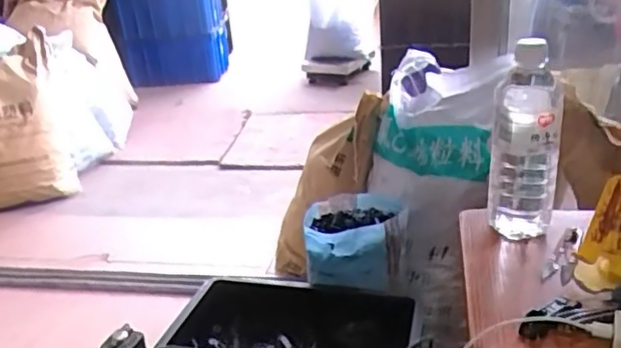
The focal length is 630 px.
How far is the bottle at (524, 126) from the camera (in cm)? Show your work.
Edge pixels: (534, 37), (516, 240)
True span ~ 21.8 cm
Apparent span = sqrt((534 - 516)**2 + (240 - 37)**2) = 204 px
Distance = focal length * true span / apparent span = 630 * 21.8 / 204 = 67.3 cm
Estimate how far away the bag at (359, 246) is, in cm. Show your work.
Edge pixels: (304, 239), (405, 239)
True span ~ 19.8 cm
Apparent span = 405 - 304 = 101 px
Distance = focal length * true span / apparent span = 630 * 19.8 / 101 = 123.5 cm
